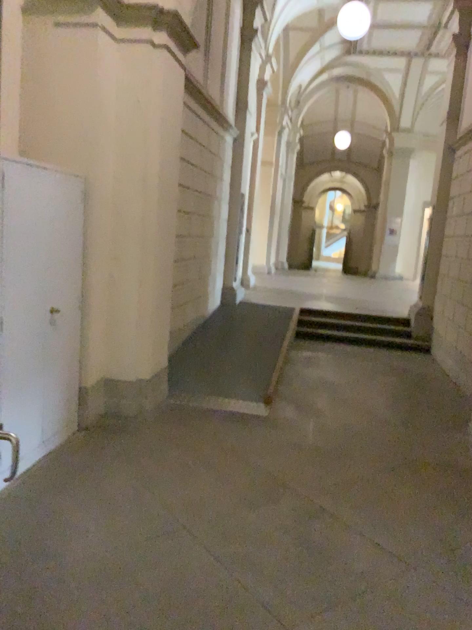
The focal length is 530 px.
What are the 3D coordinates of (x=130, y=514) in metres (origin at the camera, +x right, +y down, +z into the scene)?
(-0.58, 1.14, 2.92)

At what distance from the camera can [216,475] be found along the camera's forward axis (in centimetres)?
344

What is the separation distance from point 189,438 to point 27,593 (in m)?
1.89

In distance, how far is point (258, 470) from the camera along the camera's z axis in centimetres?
357

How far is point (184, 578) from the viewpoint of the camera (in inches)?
94.3

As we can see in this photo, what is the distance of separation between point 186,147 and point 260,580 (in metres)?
3.61

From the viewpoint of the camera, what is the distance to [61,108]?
12.1 ft

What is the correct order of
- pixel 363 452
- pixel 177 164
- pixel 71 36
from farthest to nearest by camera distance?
1. pixel 177 164
2. pixel 363 452
3. pixel 71 36

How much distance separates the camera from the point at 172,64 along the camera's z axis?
4.17m

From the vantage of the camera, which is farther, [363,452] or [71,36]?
[363,452]

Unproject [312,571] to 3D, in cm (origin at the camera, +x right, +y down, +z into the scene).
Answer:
(37, 127, 255)

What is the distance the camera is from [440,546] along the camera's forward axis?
2.87 meters

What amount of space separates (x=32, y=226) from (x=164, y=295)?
163cm

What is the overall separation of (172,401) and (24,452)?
1787 millimetres

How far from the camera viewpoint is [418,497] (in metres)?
3.37

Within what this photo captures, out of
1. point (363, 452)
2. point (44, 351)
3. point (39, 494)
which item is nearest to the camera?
point (39, 494)

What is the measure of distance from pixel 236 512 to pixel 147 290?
194 cm

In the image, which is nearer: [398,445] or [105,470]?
[105,470]

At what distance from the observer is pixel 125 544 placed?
2646 millimetres

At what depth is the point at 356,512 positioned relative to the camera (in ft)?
10.3

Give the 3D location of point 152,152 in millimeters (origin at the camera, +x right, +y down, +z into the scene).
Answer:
(-648, -1218, 4129)

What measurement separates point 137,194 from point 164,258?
24.8 inches

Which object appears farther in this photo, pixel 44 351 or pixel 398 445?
pixel 398 445
